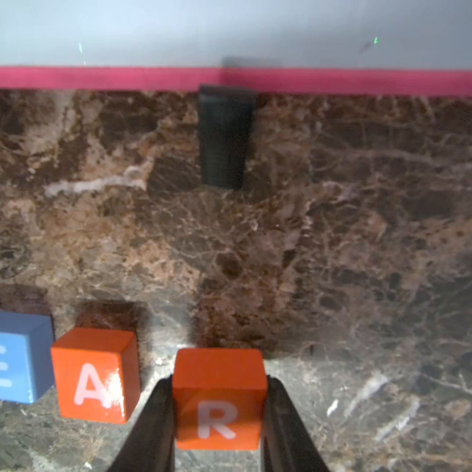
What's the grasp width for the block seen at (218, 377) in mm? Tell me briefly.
Around 28 mm, I'd say.
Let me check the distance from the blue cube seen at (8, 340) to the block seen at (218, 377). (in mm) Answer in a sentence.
I'd say 87 mm.
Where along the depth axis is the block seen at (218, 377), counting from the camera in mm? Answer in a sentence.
Its depth is about 84 mm.
